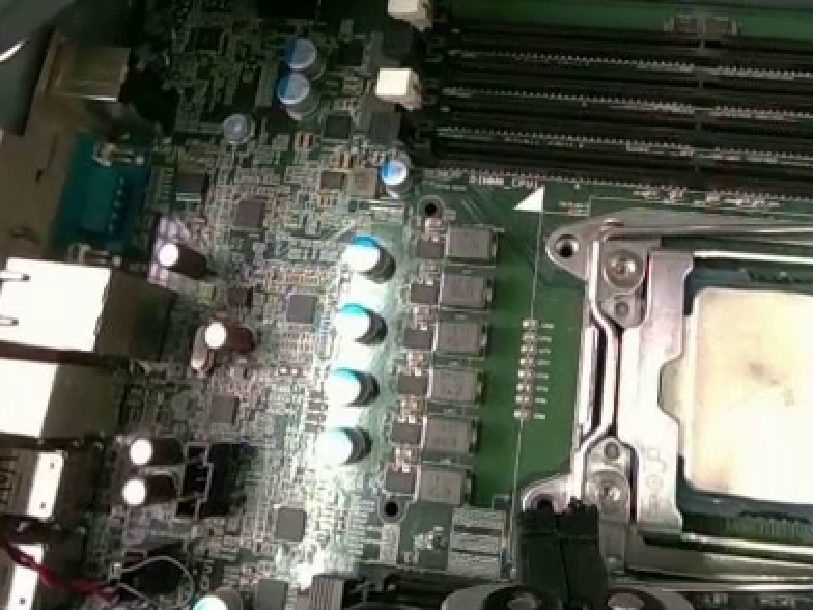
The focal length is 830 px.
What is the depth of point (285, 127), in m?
0.199
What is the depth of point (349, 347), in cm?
18.4
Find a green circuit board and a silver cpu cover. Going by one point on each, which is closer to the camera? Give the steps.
Green circuit board: at (272, 204), depth: about 19.4 cm
Silver cpu cover: at (782, 372), depth: about 16.8 cm
Comparison: 16.8 < 19.4
Answer: silver cpu cover
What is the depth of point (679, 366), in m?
0.171
